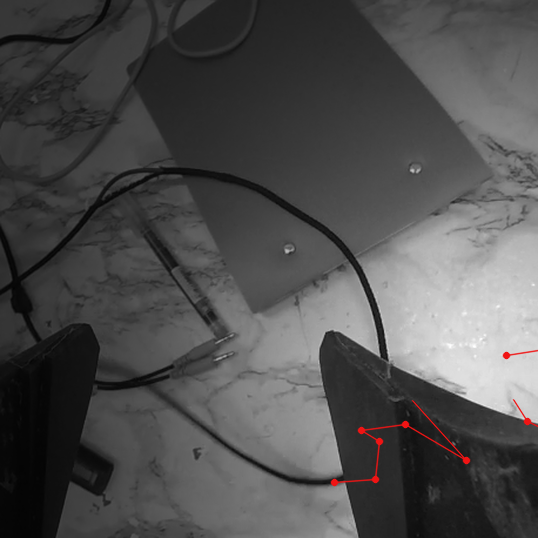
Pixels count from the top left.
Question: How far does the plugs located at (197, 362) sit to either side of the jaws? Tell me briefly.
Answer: 0.8 centimeters to the left, roughly.

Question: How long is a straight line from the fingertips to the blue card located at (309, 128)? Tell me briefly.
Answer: approx 20.5 centimeters

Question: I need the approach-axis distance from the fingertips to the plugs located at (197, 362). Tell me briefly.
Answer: 7.9 centimeters more.

